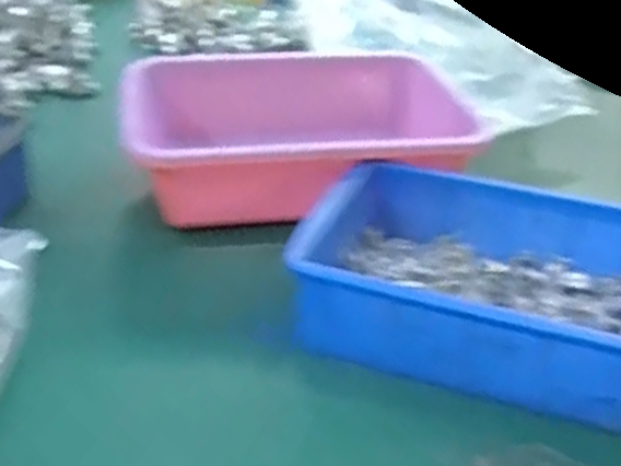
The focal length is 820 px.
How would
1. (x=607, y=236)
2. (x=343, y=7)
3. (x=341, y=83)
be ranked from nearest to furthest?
(x=607, y=236) → (x=341, y=83) → (x=343, y=7)

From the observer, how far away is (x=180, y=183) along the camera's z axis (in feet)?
2.110

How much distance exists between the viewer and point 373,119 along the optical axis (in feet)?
2.751

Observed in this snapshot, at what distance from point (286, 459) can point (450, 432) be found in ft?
0.335

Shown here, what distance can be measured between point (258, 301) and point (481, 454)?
0.212 metres

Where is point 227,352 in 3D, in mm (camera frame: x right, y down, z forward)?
(-58, 84, 570)

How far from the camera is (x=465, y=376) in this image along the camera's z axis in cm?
50.4

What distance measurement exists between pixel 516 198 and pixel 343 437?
232 millimetres

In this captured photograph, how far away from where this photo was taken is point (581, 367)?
480mm

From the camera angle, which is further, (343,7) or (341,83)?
(343,7)

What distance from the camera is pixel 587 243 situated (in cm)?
60.7

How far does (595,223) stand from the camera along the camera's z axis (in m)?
0.597

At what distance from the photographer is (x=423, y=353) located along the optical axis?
19.83 inches

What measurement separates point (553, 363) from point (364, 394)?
0.123m

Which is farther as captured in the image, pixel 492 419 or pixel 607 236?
pixel 607 236

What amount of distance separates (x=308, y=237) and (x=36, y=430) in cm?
20.9

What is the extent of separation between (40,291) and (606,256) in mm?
413

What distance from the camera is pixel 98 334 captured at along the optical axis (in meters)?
0.565

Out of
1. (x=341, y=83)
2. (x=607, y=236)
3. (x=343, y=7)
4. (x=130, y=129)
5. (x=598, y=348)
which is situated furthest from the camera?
(x=343, y=7)

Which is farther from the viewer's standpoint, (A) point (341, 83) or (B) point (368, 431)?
(A) point (341, 83)

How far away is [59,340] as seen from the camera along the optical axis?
1.793ft

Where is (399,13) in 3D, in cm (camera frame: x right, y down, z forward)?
(11.3, -27.8, 103.9)

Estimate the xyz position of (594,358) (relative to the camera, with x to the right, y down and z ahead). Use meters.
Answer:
(0.164, 0.073, 0.477)
